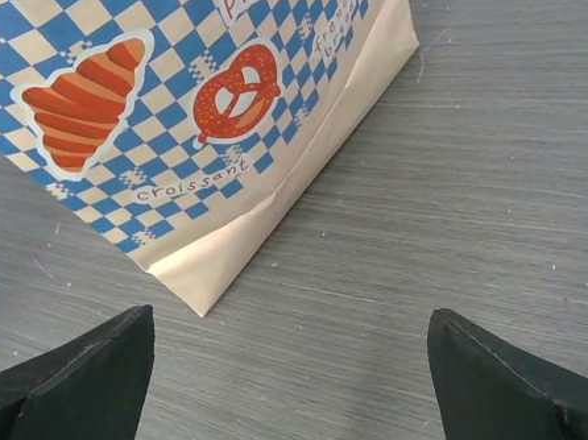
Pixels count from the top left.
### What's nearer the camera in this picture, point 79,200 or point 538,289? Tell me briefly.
point 79,200

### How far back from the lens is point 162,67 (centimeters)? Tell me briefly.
About 22.2 centimetres.

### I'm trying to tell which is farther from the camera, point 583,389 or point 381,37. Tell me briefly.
Farther: point 381,37

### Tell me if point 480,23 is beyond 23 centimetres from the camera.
yes

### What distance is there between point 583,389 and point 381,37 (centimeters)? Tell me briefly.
Around 33.3 centimetres, point to point.

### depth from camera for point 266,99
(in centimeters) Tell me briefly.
Its depth is about 28.2 centimetres.

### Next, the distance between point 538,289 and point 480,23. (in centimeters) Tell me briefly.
Around 22.3 centimetres, point to point.

